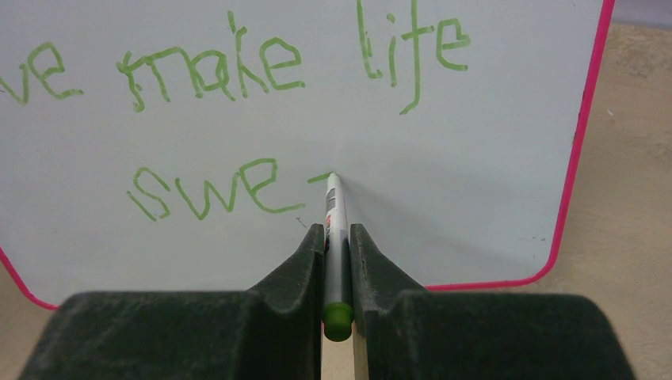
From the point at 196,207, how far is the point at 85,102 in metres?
0.09

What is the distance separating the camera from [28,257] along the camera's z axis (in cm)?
25.3

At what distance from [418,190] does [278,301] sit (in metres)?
0.17

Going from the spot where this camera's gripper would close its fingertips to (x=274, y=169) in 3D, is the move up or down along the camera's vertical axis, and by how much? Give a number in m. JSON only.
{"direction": "up", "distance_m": 0.032}

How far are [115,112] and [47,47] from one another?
0.05 m

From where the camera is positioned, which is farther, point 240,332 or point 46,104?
point 46,104

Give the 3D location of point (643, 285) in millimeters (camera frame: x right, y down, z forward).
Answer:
(234, 69, 264)

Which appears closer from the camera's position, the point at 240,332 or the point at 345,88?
the point at 240,332

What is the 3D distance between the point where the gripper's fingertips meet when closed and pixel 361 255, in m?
0.04

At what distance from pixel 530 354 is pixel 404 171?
190mm

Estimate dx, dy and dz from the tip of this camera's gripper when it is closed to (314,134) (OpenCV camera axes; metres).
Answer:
(-0.016, -0.052, 0.059)

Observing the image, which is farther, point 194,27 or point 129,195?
point 129,195

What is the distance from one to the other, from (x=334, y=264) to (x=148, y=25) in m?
0.17

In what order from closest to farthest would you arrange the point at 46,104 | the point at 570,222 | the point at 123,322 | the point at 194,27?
the point at 123,322, the point at 194,27, the point at 46,104, the point at 570,222

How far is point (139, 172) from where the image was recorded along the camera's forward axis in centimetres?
22.2

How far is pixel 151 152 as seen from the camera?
0.22m

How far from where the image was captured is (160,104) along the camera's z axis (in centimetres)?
20.3

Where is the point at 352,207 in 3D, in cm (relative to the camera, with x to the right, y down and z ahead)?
(0.6, 0.7, 22.9)

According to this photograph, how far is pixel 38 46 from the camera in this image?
19.1 cm

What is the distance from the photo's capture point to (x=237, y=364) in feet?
0.11

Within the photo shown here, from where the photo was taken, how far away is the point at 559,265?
0.28 m

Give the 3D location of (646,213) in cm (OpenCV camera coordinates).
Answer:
(26.1, 1.5, 29.2)

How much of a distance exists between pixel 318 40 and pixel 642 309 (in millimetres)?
302

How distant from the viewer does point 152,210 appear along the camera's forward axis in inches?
9.22

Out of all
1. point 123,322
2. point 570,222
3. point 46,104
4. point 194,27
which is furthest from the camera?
point 570,222

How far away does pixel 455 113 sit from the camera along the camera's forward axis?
20.0 cm

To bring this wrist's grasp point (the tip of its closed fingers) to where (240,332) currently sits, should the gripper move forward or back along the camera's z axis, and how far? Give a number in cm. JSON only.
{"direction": "back", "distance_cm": 11.5}
